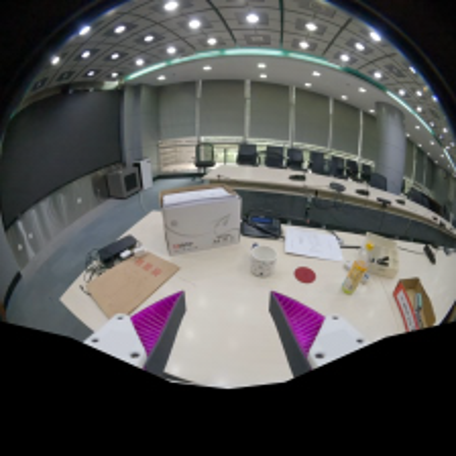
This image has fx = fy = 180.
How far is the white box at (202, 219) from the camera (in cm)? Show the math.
Physical size ≈ 30.1 cm
Edge pixels: (163, 225), (238, 215)
Apparent size = √((238 - 163)² + (225 - 215)²) = 76 px
Distance from the camera = focal length · physical size / apparent size = 180 · 30.1 / 76 = 71.3 cm
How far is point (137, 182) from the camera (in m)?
3.745
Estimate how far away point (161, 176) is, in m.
5.089
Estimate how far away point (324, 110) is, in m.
4.097
